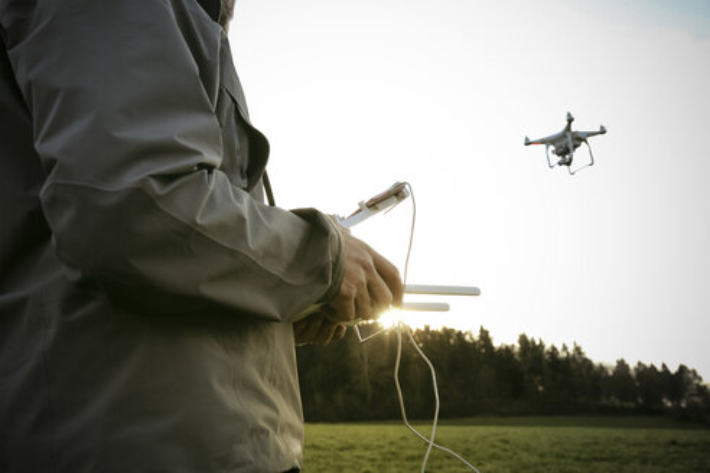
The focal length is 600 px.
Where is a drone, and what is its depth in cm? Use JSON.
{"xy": [566, 144], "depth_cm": 243.1}
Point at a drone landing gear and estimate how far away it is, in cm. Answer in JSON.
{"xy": [569, 160], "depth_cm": 222.7}
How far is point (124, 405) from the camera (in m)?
0.134
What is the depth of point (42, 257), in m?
0.146
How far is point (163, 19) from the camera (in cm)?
14.6
